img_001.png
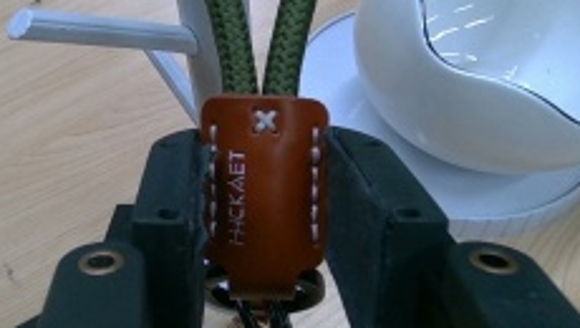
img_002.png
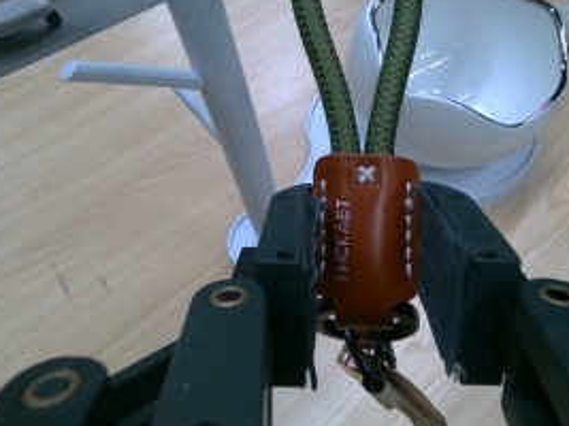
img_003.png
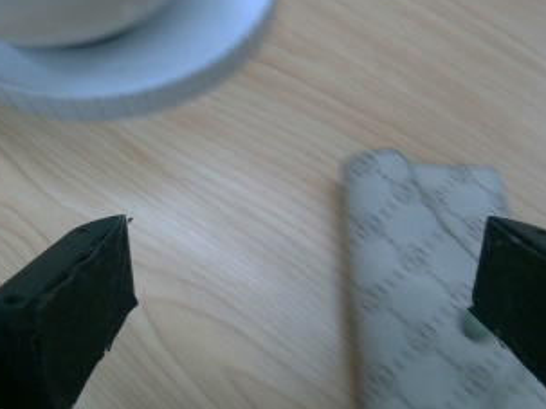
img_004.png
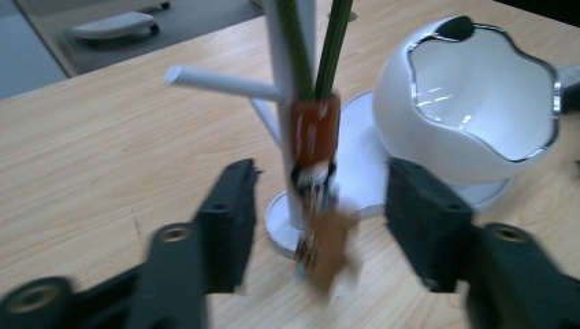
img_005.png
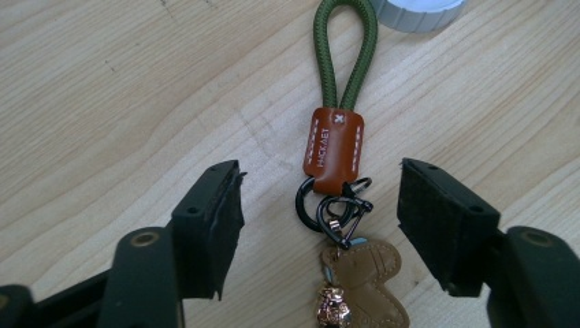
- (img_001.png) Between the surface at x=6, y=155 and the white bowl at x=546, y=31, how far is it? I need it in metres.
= 0.300
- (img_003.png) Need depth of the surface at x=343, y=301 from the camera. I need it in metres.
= 0.146
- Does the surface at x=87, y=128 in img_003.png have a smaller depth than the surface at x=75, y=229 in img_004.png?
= yes
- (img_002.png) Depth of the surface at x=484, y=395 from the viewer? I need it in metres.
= 0.226
